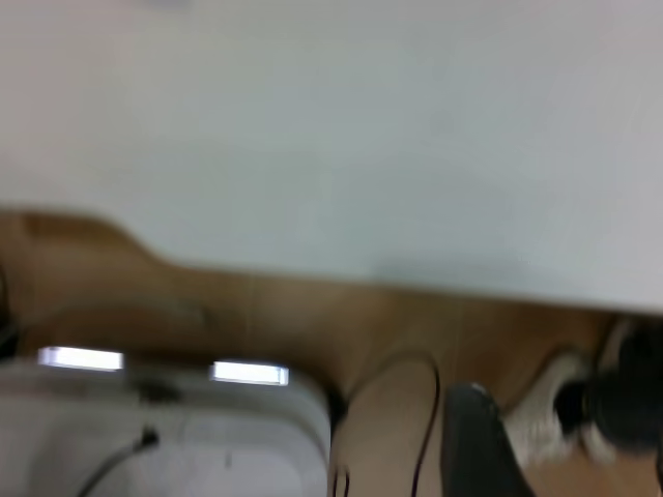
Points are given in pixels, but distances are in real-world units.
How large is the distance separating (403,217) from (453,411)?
1.018 ft

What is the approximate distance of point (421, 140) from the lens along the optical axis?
0.411 metres

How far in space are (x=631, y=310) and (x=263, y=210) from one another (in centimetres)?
25.4

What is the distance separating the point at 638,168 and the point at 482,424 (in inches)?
14.25

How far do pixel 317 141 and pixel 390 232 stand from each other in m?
0.076

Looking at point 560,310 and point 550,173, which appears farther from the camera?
point 560,310

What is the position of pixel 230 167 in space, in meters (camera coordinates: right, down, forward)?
(-0.063, -0.057, 0.413)

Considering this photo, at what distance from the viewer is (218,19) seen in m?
0.408

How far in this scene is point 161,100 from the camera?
412 millimetres

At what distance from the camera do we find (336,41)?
40.7cm

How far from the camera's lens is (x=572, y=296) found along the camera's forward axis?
41.6 centimetres

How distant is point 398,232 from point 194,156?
0.468 feet

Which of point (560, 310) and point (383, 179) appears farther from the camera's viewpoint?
point (560, 310)

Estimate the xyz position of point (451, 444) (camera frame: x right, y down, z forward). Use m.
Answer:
(0.019, 0.030, 0.098)

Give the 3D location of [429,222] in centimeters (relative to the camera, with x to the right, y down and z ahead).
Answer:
(6.8, -2.1, 41.4)

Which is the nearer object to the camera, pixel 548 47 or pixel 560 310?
pixel 548 47

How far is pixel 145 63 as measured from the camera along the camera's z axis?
0.411m

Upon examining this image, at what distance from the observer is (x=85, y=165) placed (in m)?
0.415

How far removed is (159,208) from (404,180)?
0.162 metres

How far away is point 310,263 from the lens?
0.416 m

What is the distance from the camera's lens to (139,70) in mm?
411
